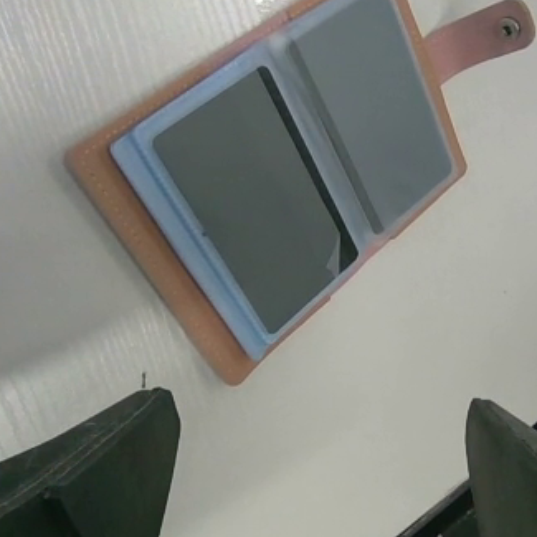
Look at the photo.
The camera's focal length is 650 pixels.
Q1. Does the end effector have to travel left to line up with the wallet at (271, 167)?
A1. Yes

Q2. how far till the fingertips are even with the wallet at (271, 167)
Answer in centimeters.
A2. 11.9

